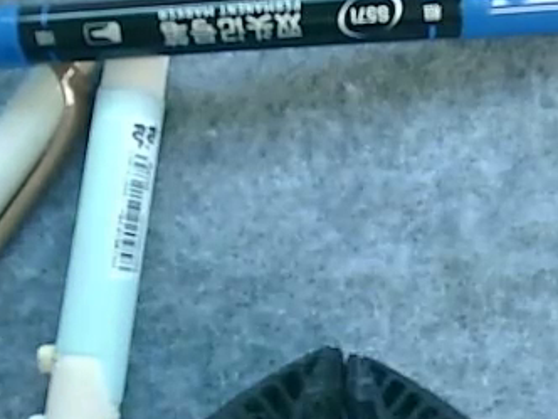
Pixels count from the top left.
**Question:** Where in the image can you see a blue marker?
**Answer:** column 294, row 14

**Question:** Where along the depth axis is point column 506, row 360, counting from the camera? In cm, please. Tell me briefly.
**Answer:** Depth: 13.1 centimetres.

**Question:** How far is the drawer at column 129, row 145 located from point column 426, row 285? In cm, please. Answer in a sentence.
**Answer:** I can't spot any drawer.

